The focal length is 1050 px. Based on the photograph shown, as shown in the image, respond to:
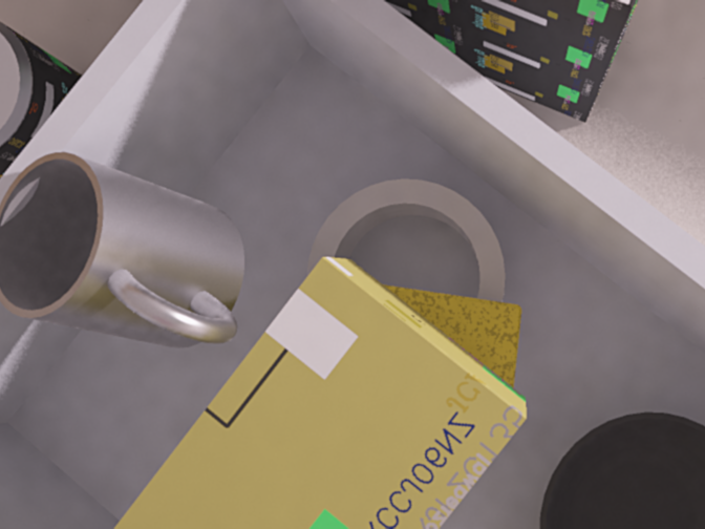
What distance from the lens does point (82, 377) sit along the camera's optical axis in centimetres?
60.2

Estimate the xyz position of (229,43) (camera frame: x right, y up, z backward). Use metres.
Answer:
(-0.059, 0.105, -0.504)

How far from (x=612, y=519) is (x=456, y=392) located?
16.3 cm

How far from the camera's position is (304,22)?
0.535 metres

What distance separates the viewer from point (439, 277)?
0.579 m

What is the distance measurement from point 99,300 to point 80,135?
76 mm

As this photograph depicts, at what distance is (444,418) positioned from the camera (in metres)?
0.402

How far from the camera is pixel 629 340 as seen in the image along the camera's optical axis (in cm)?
56.3

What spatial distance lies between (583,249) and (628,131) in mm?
81

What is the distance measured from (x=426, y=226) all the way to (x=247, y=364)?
19.6 cm

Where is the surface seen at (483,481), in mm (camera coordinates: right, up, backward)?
(71, -117, -568)

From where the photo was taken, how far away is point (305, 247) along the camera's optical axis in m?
0.591

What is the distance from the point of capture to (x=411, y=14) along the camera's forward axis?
517mm

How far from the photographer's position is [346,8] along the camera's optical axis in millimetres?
426

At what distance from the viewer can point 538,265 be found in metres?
0.572

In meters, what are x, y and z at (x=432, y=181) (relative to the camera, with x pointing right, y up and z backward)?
(0.045, 0.046, -0.584)

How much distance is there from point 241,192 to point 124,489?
0.585 ft

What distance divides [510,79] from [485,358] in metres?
0.157
